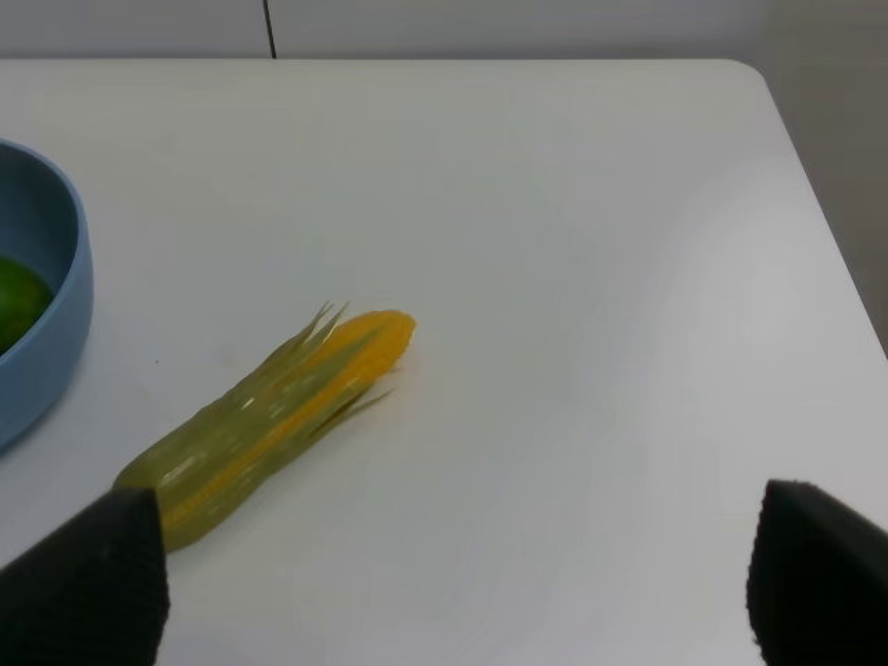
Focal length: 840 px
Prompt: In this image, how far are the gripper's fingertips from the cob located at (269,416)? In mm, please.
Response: About 308 mm.

